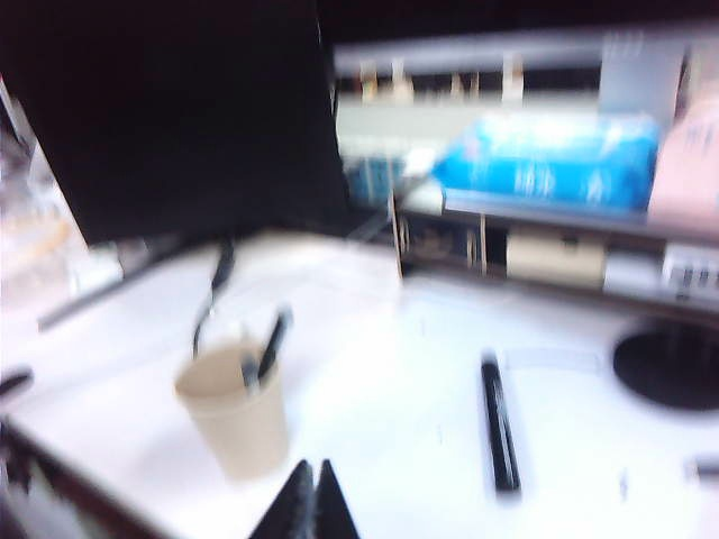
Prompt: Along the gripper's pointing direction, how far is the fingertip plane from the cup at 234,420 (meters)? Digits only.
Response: 0.168

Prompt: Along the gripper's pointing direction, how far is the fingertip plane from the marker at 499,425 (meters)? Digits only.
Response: 0.205

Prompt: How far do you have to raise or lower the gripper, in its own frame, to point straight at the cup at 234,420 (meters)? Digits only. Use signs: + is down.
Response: 0.176

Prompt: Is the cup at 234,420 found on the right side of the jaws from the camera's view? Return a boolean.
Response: False

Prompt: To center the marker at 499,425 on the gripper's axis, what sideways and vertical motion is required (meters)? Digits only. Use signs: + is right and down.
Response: [0.104, 0.219]

